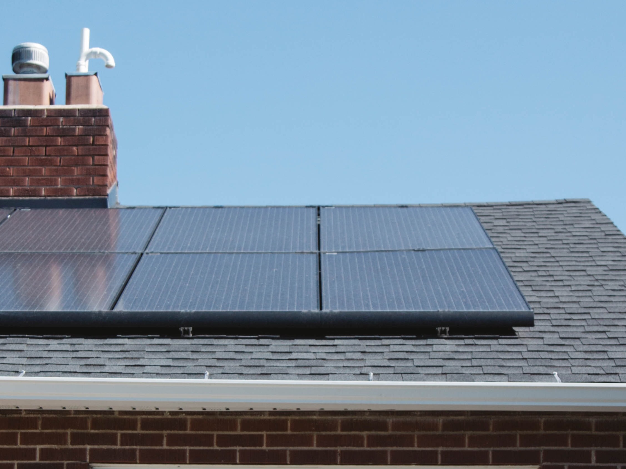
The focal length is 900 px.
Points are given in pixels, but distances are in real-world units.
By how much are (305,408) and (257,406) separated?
0.94 ft

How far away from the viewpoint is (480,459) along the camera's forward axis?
5.48 m

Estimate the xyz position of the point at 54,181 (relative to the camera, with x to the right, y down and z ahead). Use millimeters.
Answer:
(-2499, -514, 8644)

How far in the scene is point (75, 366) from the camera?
5.51m

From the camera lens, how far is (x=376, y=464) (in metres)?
5.48

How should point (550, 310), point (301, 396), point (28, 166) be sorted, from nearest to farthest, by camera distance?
point (301, 396)
point (550, 310)
point (28, 166)

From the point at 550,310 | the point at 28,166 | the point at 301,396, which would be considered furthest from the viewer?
the point at 28,166

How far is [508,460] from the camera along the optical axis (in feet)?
17.9

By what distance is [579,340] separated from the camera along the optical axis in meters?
5.93

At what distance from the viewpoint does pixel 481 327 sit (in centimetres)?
592

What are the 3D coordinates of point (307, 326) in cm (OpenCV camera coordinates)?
(-3, 60, 590)

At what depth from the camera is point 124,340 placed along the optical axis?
19.3 ft

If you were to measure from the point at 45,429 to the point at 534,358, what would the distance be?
3.07 m

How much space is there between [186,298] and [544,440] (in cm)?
247

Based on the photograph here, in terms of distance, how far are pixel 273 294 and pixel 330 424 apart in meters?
1.03

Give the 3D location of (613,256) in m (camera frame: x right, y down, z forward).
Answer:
(2.45, 0.18, 7.41)

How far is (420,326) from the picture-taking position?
19.4 feet

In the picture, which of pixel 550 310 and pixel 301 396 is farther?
pixel 550 310

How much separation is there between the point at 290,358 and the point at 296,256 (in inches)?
51.8

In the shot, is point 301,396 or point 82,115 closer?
point 301,396

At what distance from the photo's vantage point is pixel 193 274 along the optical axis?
6.50m

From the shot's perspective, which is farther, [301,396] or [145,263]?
[145,263]

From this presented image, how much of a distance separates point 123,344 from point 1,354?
761mm
